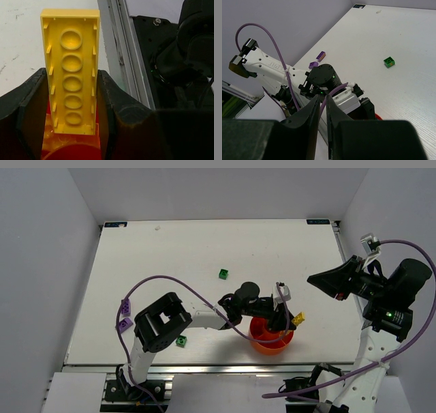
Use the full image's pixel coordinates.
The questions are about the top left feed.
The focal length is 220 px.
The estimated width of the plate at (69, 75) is 3.2 centimeters.
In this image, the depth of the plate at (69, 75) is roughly 14.1 centimeters.
